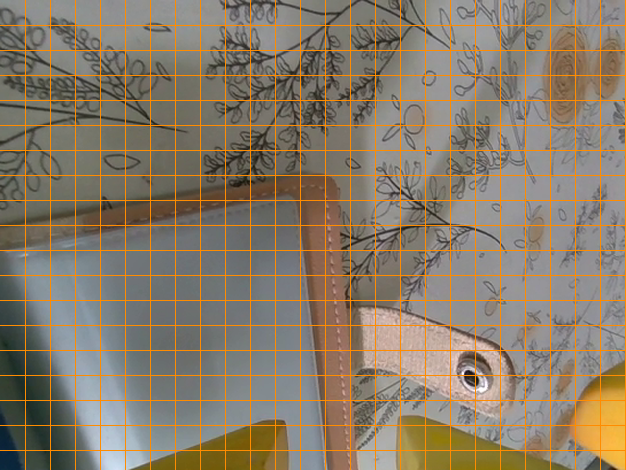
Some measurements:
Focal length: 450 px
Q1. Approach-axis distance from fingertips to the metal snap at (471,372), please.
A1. 0.026 metres.

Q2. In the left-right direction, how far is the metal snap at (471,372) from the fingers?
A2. 0.034 metres right.

